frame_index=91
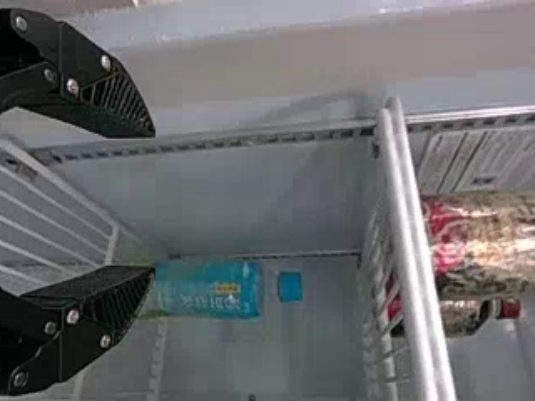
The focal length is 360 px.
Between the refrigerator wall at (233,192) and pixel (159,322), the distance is 10.5 inches.
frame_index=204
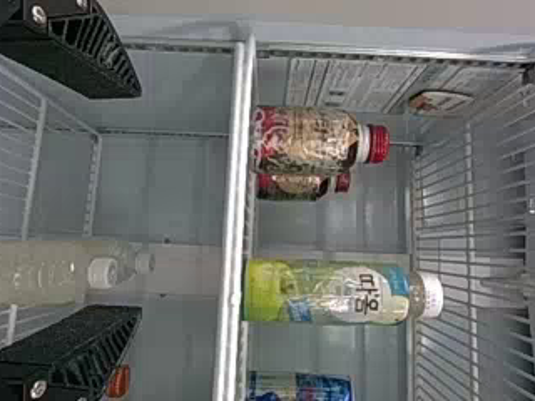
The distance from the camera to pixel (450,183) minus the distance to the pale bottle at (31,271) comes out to 6.7 inches.
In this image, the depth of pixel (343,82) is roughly 16.3 inches.
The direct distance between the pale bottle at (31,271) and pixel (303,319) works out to 10.0 inches.
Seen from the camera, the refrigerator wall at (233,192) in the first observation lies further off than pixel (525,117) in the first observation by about 4.4 inches.
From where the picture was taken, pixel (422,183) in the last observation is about 23.7 inches away.
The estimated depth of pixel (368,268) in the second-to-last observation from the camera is 16.6 inches.
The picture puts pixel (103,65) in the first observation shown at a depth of 5.7 inches.
